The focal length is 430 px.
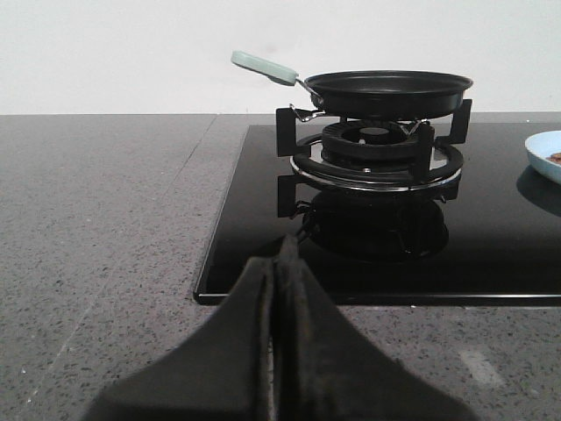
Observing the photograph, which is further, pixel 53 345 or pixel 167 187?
pixel 167 187

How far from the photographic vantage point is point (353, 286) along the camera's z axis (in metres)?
0.261

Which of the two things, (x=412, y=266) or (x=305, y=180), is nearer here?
(x=412, y=266)

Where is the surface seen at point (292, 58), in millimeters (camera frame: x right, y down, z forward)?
(18, -212, 690)

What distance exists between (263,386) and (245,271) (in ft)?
0.129

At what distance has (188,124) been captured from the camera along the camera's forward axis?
662 millimetres

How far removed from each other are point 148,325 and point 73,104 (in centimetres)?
59.7

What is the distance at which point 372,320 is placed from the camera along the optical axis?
9.32 inches

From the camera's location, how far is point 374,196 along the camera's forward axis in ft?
1.249

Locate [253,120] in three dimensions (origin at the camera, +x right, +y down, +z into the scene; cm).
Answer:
(-4.4, -11.1, 67.9)

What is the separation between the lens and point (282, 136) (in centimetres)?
43.8

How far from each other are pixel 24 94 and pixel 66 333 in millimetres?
617

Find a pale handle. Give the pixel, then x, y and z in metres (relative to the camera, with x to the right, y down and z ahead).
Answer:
(263, 67), at (-0.016, -0.112, 0.389)

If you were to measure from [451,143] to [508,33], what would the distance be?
313mm

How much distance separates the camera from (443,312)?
0.242 metres

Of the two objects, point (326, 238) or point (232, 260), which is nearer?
point (232, 260)

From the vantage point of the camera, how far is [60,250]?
31.1cm

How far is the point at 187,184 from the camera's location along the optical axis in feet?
1.405
